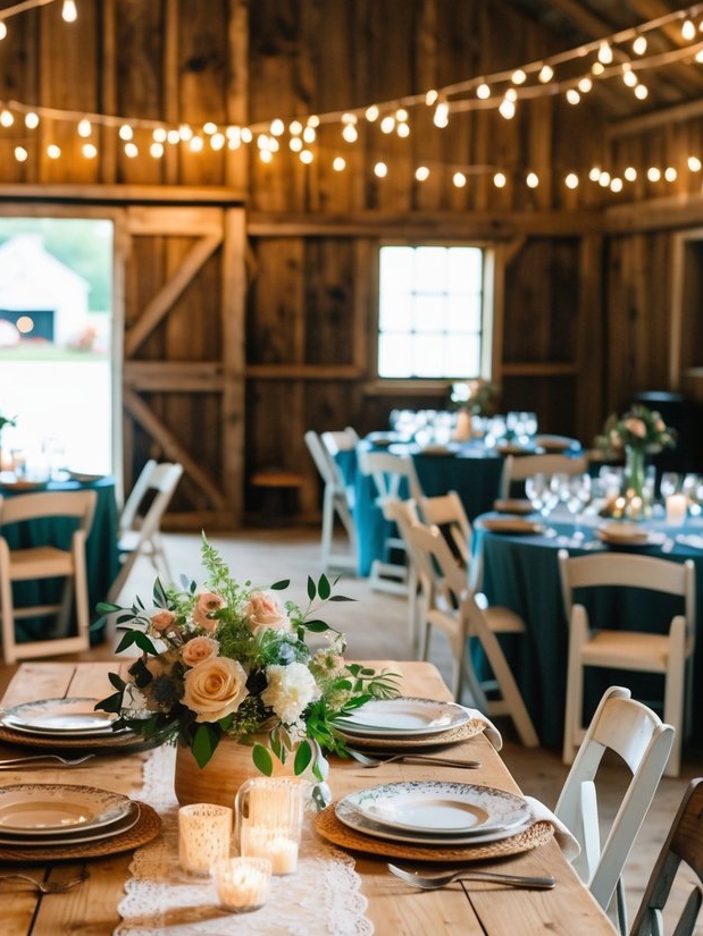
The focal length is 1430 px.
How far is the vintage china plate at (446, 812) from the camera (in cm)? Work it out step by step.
Edge pixels: (334, 812), (532, 812)
Actual size ≈ 33.3 cm
Size in pixels = 532 - 334 = 198 px
Depth = focal length * actual size / size in pixels = 1430 * 33.3 / 198 = 240.5 cm
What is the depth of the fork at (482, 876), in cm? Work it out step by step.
Edge pixels: (392, 875), (555, 885)
Actual size ≈ 24.5 cm
Size in pixels = sqrt((555 - 392)^2 + (885 - 875)^2) = 163 px
Depth = focal length * actual size / size in pixels = 1430 * 24.5 / 163 = 214.9 cm
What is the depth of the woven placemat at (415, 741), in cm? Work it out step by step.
Edge pixels: (347, 747), (490, 726)
Actual size ≈ 28.2 cm
Size in pixels = sqrt((490 - 347)^2 + (747 - 726)^2) = 145 px
Depth = focal length * actual size / size in pixels = 1430 * 28.2 / 145 = 278.1 cm
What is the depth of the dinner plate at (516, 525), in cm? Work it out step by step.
Edge pixels: (481, 522), (544, 529)
Actual size ≈ 26.4 cm
Size in pixels = sqrt((544 - 481)^2 + (529 - 522)^2) = 63 px
Depth = focal length * actual size / size in pixels = 1430 * 26.4 / 63 = 599.2 cm
